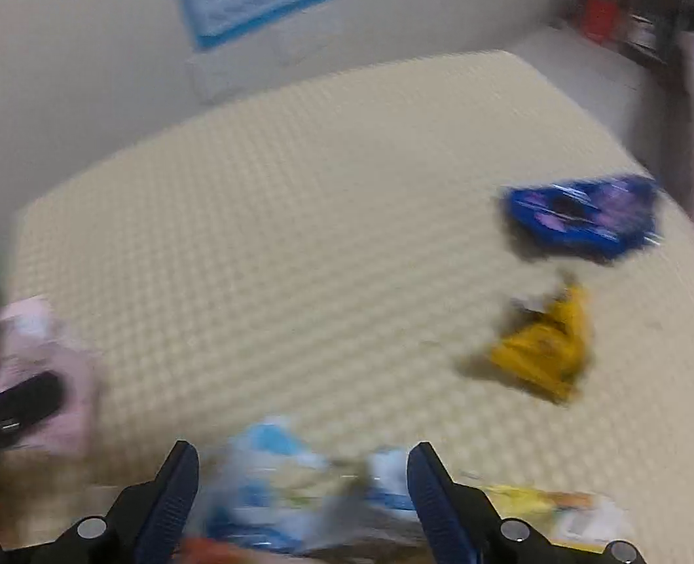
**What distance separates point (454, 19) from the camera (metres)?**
1.038 meters

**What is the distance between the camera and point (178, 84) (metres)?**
0.561 meters

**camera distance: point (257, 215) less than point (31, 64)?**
yes

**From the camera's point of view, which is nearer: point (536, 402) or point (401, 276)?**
point (536, 402)

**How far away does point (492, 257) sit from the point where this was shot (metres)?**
0.230 meters

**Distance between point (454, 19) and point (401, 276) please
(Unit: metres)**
1.204 meters

